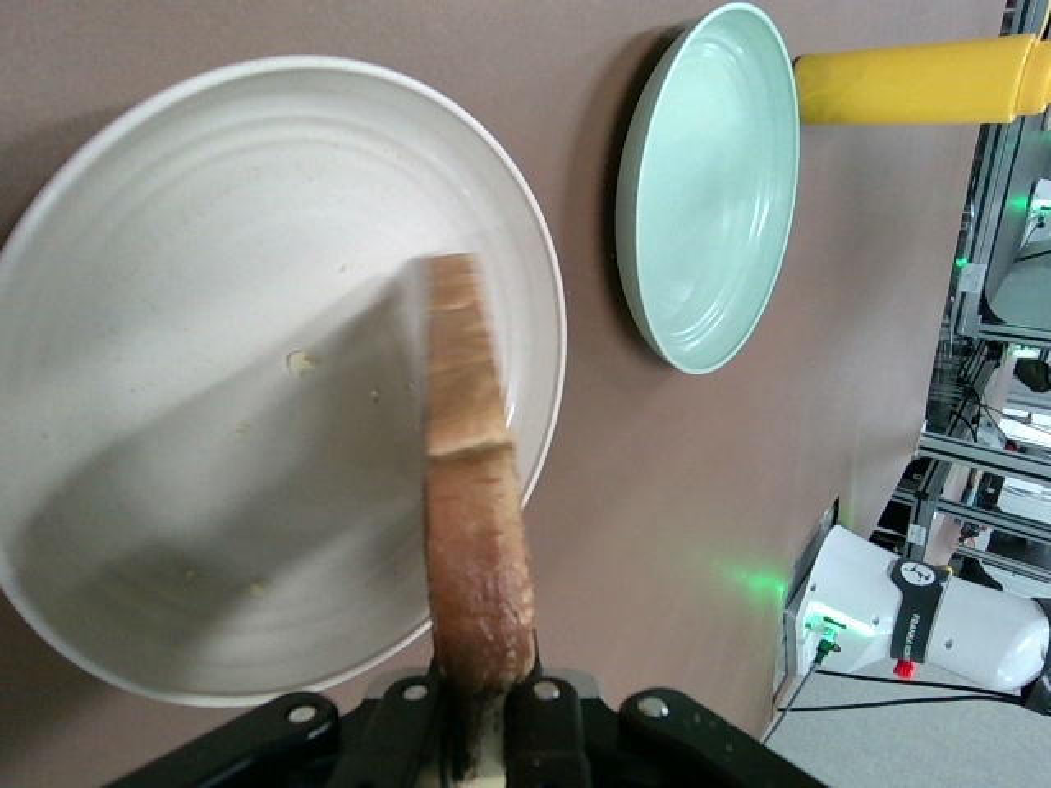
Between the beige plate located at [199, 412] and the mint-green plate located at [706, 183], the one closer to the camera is the beige plate.
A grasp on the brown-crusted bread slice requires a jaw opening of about 0.02 meters.
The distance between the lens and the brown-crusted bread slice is 0.11 meters.
